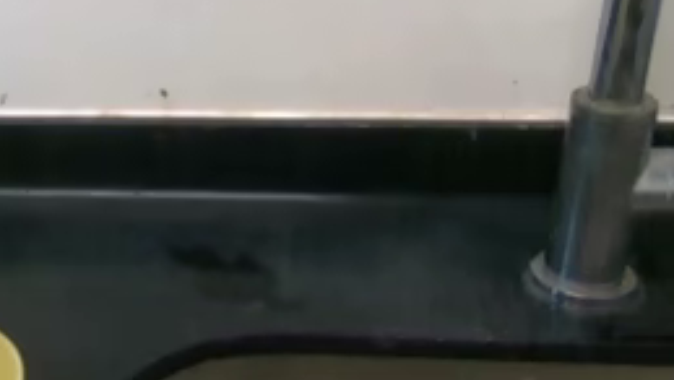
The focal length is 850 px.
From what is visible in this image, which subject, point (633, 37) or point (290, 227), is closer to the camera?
point (633, 37)

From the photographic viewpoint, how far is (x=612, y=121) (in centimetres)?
41.7

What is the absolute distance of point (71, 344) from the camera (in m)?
0.367

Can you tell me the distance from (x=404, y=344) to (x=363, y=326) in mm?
21

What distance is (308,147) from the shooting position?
520 millimetres

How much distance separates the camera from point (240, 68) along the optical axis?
52.3 centimetres

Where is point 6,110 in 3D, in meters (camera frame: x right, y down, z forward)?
(-0.211, -0.051, 0.521)

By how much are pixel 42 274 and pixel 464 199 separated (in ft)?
0.838

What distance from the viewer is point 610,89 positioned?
0.425 meters

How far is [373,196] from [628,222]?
5.95 inches

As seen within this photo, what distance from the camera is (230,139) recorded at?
1.692 ft

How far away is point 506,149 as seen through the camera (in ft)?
1.732

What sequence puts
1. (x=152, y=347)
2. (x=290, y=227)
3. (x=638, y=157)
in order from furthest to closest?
(x=290, y=227) → (x=638, y=157) → (x=152, y=347)

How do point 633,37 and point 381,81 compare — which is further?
point 381,81

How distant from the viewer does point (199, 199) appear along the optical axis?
0.514 meters

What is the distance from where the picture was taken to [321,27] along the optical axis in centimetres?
51.5

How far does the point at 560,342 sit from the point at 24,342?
9.68 inches

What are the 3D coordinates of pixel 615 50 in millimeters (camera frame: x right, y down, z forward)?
(128, -65, 420)

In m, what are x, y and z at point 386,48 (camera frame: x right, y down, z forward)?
(0.028, -0.085, 0.523)

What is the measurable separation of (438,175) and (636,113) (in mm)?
139

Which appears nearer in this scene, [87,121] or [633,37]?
[633,37]

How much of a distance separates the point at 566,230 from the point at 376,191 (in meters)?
0.125

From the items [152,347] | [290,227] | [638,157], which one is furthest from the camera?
[290,227]
